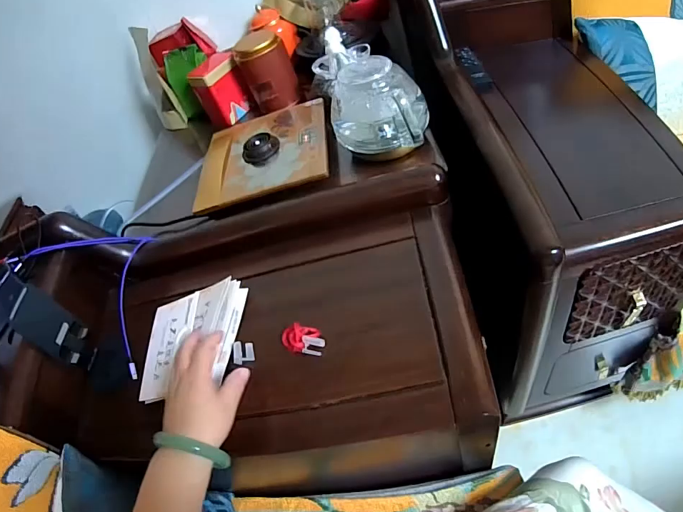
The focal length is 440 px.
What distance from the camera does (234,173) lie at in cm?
71.5

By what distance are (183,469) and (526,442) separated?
0.806 metres

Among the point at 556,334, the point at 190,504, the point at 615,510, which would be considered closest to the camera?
the point at 190,504

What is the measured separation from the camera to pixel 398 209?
565 millimetres

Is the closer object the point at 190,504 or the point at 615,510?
the point at 190,504

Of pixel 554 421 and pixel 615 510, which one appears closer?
pixel 615 510

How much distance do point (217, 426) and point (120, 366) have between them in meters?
0.274

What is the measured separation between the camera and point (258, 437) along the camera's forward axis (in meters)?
0.464

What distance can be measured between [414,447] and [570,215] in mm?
395

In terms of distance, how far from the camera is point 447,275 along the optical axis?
0.478 m

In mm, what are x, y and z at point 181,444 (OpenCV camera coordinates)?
(-144, 170, 352)

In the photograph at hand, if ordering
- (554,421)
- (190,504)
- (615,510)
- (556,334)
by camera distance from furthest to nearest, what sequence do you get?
(554,421)
(556,334)
(615,510)
(190,504)

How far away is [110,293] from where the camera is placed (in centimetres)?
60.8

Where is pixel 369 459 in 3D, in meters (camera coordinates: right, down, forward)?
(0.043, 0.305, 0.610)

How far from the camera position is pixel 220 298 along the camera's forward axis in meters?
0.514

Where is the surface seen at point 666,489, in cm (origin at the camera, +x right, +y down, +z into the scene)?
(80.0, 56.3, 73.8)

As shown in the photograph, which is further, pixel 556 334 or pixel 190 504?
pixel 556 334

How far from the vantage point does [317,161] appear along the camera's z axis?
0.661m

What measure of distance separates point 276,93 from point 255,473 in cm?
70.4

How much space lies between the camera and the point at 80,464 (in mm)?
429

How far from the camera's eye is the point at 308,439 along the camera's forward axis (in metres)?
0.440

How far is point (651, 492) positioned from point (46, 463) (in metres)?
1.219

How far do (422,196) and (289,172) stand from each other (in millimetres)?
218
